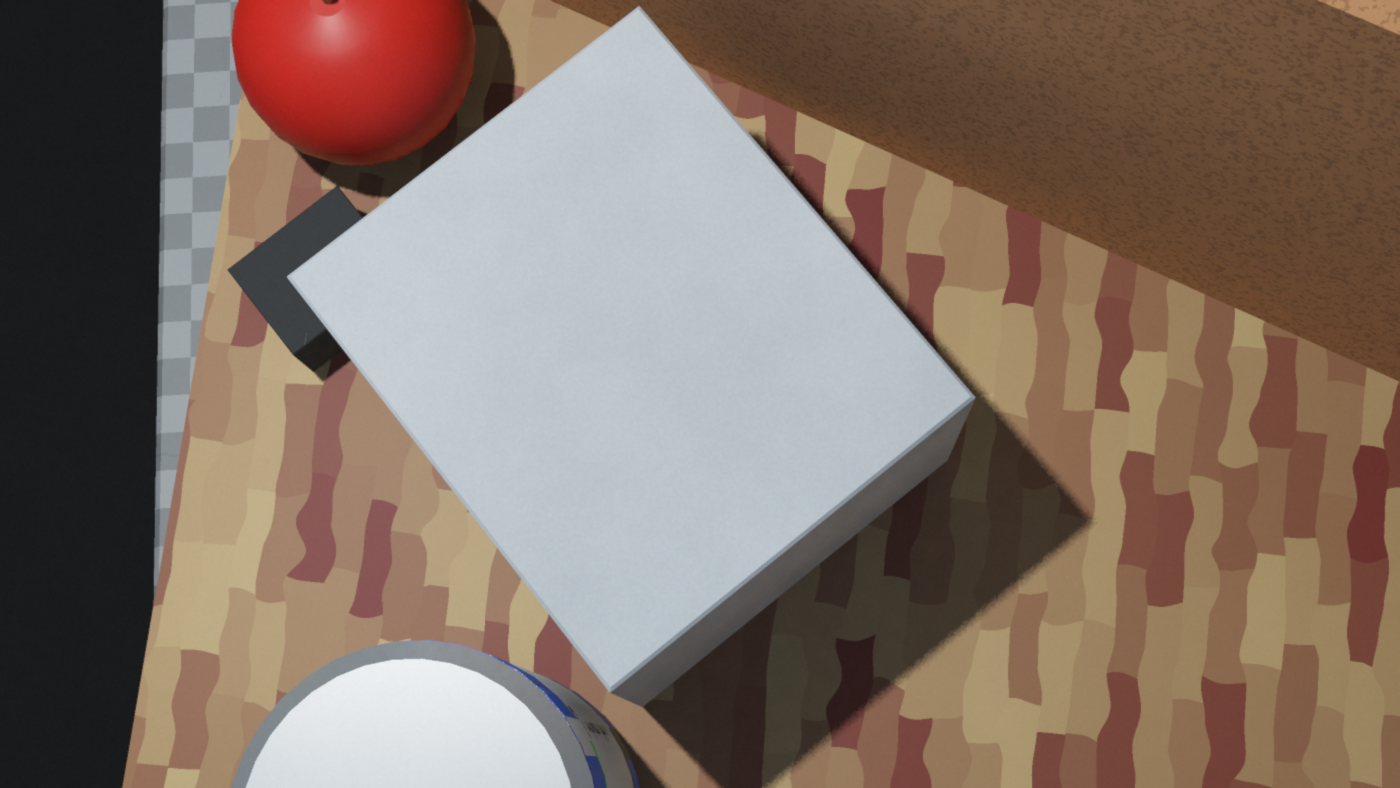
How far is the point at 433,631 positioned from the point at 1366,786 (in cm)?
23.6

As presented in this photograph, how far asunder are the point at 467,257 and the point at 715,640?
115 mm

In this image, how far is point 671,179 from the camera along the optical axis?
0.413 meters

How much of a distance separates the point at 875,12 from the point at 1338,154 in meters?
0.105

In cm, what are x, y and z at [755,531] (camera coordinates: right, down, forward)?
(1.2, 2.9, 39.6)

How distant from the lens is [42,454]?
122.2 centimetres

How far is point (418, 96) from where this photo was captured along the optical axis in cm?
46.3

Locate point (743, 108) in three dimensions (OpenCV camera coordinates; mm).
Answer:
(12, -77, 502)

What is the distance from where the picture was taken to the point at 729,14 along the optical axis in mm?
458

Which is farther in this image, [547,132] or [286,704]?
[547,132]

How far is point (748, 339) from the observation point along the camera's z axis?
0.404 meters

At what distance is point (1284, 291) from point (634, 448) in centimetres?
17.1

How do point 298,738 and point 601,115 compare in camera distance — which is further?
point 601,115

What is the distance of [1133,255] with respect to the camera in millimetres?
482

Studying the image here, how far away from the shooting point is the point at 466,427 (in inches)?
15.89

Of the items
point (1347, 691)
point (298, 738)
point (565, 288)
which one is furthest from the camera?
point (1347, 691)

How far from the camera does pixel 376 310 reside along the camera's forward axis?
1.346 ft

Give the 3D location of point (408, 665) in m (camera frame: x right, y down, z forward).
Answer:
(-0.057, 0.054, 0.366)

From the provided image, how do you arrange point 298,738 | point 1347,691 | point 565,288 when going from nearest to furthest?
point 298,738, point 565,288, point 1347,691

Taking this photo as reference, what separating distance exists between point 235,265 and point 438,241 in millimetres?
90

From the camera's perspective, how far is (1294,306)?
462mm

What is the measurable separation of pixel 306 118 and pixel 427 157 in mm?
49
